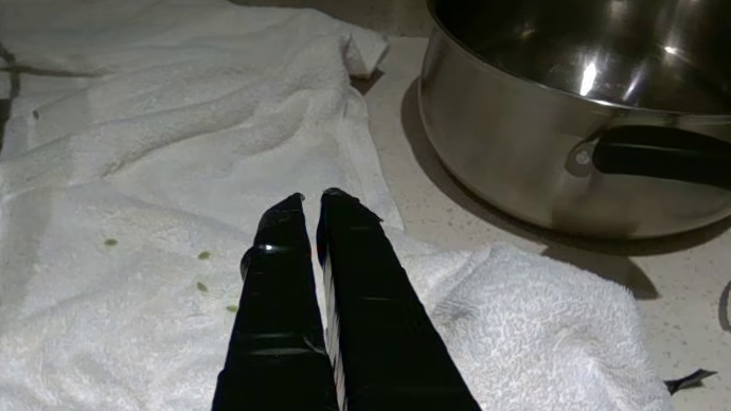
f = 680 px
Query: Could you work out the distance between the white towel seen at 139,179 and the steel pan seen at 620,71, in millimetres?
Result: 369 mm
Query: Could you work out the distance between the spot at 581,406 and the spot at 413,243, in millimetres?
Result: 133 mm
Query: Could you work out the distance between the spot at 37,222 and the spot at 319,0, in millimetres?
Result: 351 mm
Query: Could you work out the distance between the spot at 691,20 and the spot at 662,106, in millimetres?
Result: 68 mm
